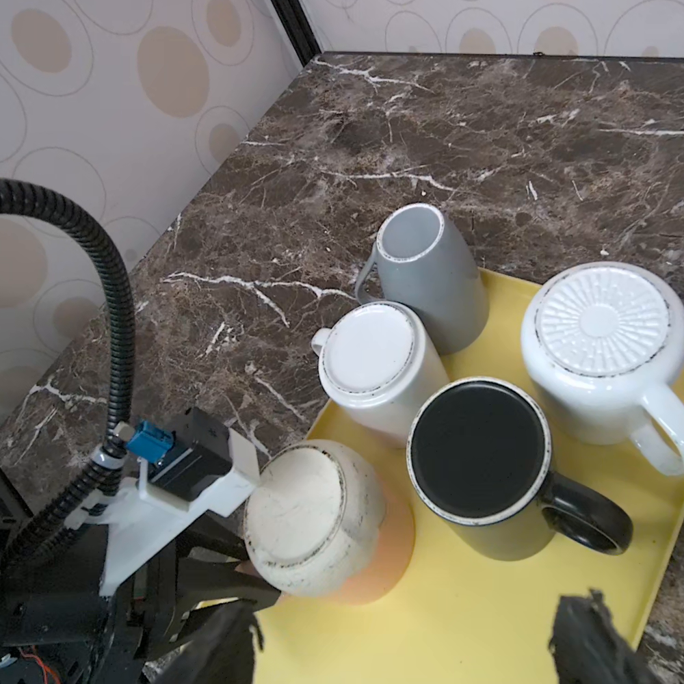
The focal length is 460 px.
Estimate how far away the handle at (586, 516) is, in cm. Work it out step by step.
True span ≈ 4.8 cm
Opposite edges: (542, 494), (631, 539)
Span in pixels = √((631 − 542)² + (539 − 494)²) = 100 px
Depth = focal length × true span ÷ span in pixels = 460 × 4.8 ÷ 100 = 22.1 cm
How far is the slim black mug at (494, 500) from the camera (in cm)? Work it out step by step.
True span ≈ 6.2 cm
Opposite edges: (456, 532), (551, 454)
Span in pixels = √((551 − 456)² + (532 − 454)²) = 123 px
Depth = focal length × true span ÷ span in pixels = 460 × 6.2 ÷ 123 = 23.2 cm
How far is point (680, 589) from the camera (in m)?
0.271
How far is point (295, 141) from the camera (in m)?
0.649
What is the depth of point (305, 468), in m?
0.284
